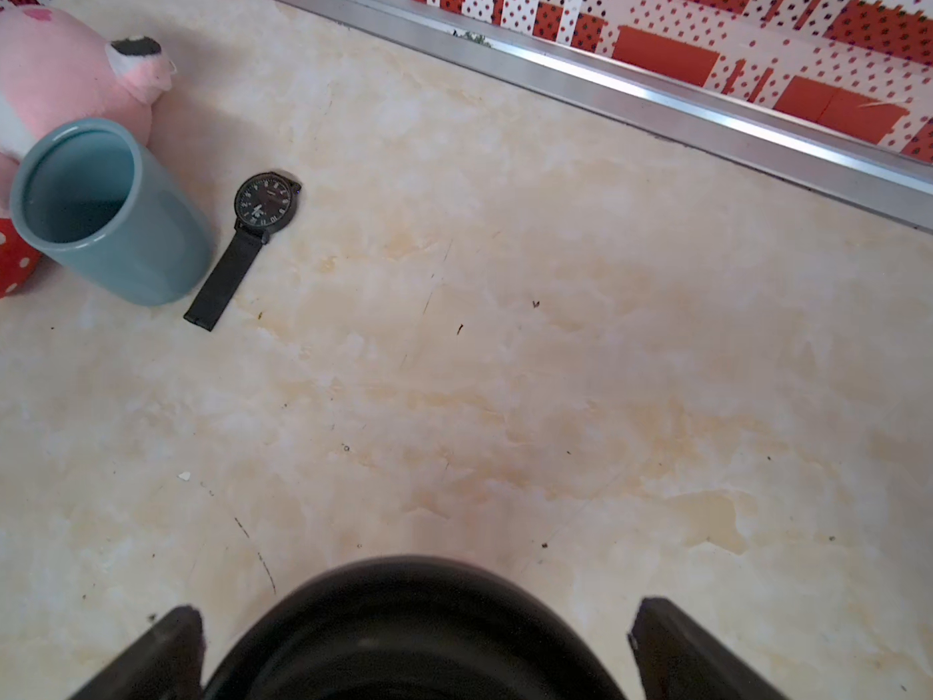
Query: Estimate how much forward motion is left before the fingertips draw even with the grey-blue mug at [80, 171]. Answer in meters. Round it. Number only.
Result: 0.22
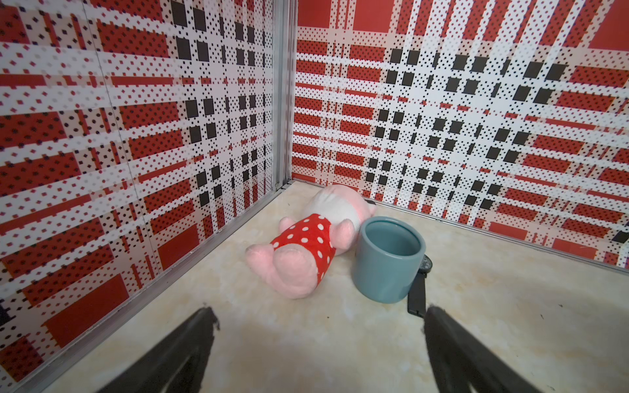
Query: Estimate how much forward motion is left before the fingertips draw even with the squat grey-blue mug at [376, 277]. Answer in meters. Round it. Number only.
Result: 0.12
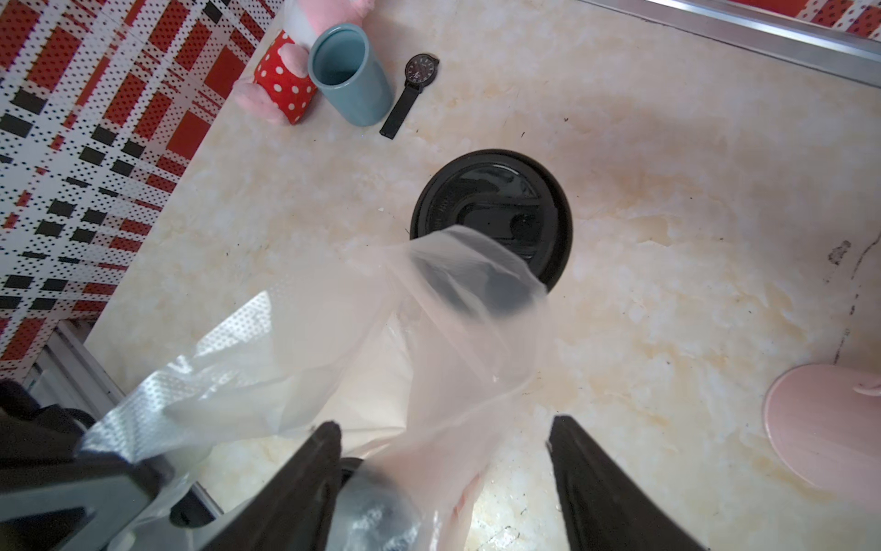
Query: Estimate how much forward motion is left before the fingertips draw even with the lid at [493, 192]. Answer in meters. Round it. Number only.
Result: 0.10
